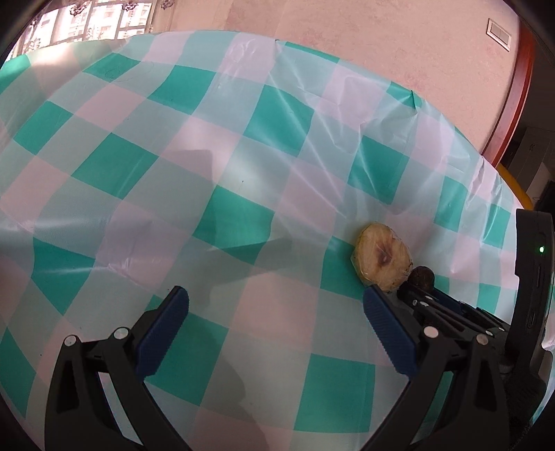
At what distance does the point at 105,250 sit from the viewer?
0.115 metres

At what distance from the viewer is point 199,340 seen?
0.380ft

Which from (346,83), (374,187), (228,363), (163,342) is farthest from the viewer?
(374,187)

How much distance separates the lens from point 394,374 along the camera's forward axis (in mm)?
123

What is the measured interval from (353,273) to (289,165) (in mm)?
118

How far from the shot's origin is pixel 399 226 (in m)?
0.205

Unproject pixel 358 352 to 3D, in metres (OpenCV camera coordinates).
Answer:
(0.062, 0.095, 0.134)

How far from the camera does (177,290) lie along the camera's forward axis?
0.331 feet

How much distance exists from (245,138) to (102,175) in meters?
0.131

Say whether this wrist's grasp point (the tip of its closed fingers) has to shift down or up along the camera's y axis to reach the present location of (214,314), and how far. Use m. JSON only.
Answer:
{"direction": "down", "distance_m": 0.023}

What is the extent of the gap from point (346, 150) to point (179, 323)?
201 millimetres

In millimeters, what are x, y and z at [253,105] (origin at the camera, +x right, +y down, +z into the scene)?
(-23, -117, 181)

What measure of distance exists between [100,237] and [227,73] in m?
0.187

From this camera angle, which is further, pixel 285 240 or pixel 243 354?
pixel 285 240

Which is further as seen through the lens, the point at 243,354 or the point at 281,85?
the point at 281,85

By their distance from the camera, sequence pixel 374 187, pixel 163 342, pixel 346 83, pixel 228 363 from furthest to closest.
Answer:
pixel 374 187 → pixel 346 83 → pixel 228 363 → pixel 163 342

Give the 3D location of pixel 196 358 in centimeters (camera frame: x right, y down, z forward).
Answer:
(-4.9, 8.0, 10.6)

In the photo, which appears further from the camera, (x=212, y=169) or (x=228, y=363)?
(x=212, y=169)

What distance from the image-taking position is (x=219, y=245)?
15.8 centimetres

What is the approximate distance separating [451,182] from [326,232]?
166mm

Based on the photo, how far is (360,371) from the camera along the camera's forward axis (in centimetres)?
12.3

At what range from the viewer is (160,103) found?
16.6 cm

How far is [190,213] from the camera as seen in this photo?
0.147m

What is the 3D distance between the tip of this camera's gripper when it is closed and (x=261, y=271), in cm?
3.7

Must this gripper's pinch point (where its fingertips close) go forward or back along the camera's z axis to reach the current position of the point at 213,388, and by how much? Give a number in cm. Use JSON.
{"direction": "back", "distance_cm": 3.4}

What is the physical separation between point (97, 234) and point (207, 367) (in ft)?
0.369

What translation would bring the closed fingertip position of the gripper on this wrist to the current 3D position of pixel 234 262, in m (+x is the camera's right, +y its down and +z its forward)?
(-0.033, -0.008, 0.031)
